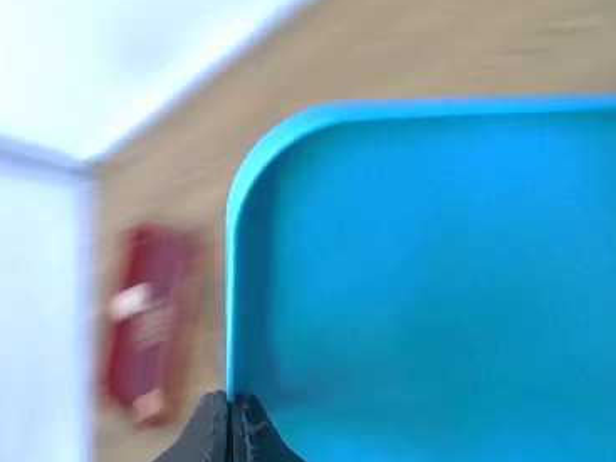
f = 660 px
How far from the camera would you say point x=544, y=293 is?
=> 0.159 meters.
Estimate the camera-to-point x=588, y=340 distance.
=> 0.167 meters.
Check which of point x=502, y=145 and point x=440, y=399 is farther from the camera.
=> Point x=440, y=399.
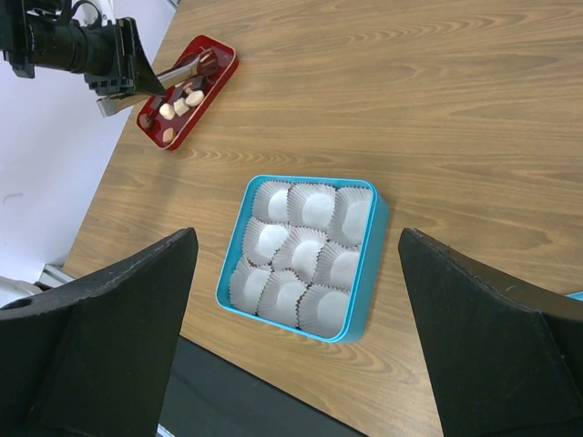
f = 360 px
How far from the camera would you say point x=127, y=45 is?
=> 0.501 meters.
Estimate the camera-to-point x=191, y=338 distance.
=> 0.532 meters.
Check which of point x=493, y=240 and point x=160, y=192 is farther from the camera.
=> Point x=160, y=192.
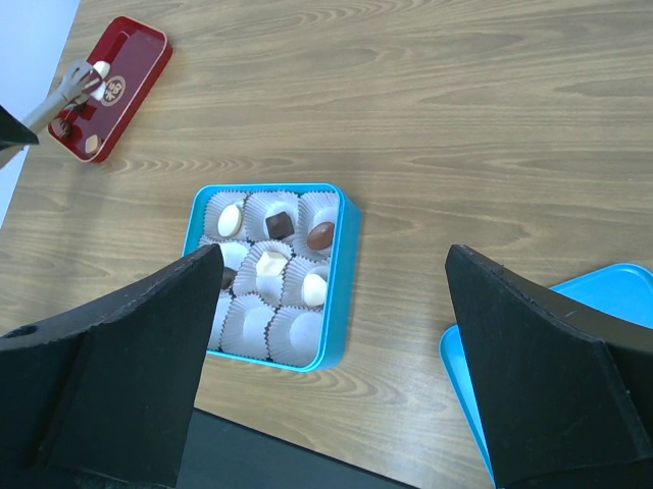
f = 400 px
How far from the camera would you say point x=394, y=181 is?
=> 0.434 meters.
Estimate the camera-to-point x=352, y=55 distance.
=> 0.494 meters.
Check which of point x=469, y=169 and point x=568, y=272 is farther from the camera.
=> Point x=469, y=169.
